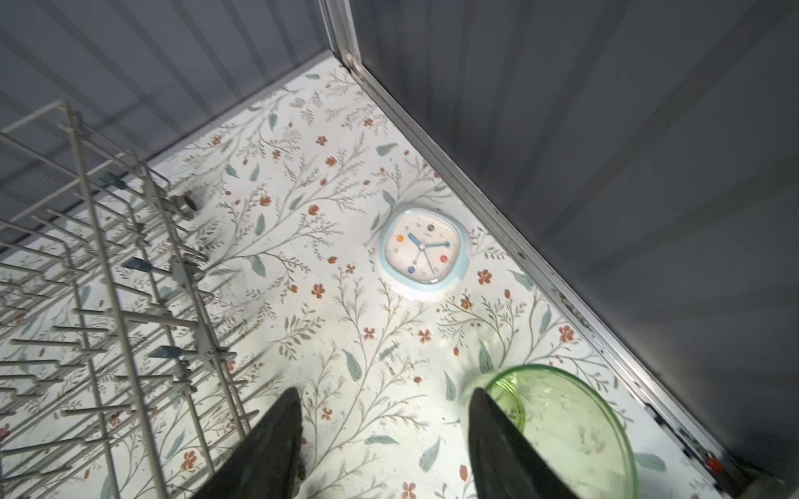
Prompt: Determine whether the small clock is narrower than 20 cm.
Response: yes

Prompt: Give the 3D distance separating the small clock located at 423,264 and the rack located at 112,352. Measure in cm. No need to be exact. Digits only.
Response: 40

Prompt: distance from camera to the rack in cm? No need to be exact. Digits only.
Response: 35

